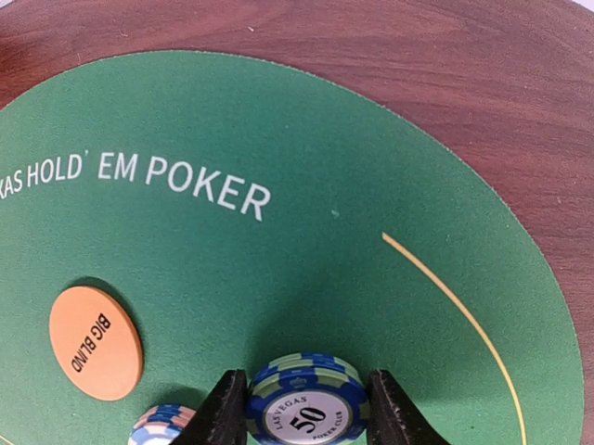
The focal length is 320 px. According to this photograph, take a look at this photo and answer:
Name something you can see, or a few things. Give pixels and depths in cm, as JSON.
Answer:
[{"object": "light-blue chip", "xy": [162, 425], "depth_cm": 8.8}, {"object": "orange Big Blind button", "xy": [96, 342], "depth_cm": 10.0}]

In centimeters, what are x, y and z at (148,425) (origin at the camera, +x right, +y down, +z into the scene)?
(-5.5, 7.4, 8.8)

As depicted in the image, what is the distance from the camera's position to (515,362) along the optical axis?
0.095 m

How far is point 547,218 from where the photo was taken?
98 mm

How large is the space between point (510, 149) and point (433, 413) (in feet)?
0.342

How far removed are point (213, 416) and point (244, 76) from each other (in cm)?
10.8

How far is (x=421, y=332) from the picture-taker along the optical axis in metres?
0.097

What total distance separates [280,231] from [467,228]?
0.064 meters

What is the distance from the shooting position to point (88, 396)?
102mm

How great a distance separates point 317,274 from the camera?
0.328 ft

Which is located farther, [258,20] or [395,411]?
[258,20]

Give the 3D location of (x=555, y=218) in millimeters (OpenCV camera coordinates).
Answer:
(102, -1, 98)

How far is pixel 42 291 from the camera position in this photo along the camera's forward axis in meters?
0.105

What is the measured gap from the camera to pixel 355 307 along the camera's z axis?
0.324ft

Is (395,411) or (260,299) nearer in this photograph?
(395,411)

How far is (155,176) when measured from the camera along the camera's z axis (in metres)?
0.104

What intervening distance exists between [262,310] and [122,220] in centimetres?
6.1
